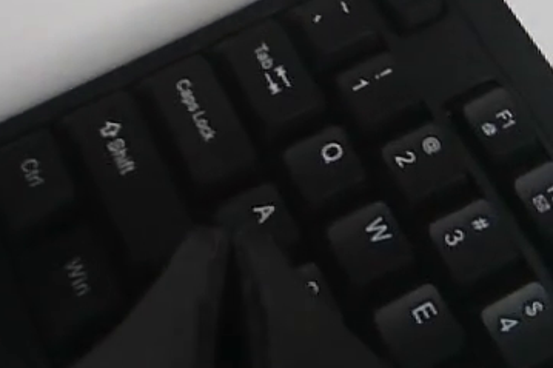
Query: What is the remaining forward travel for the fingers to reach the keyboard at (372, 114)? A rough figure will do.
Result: 2 in
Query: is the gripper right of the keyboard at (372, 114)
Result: no
